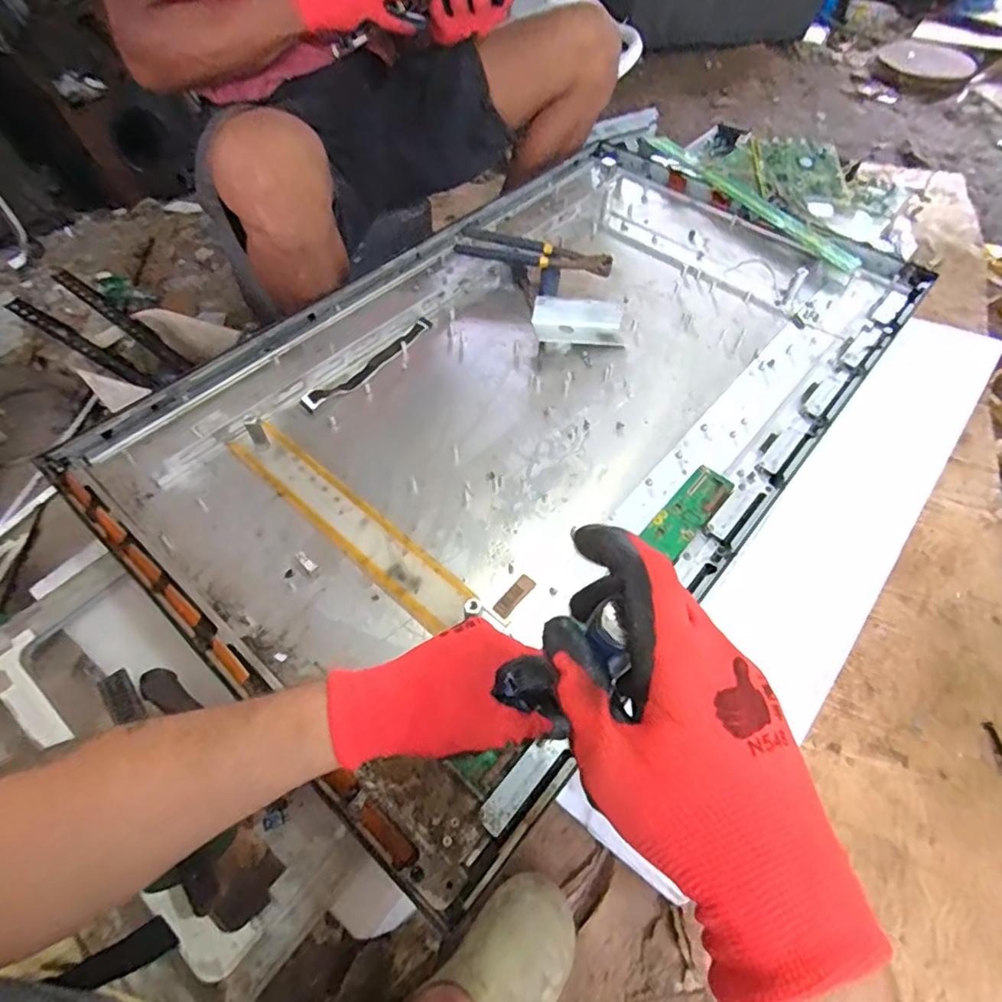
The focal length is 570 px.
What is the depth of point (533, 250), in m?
0.81
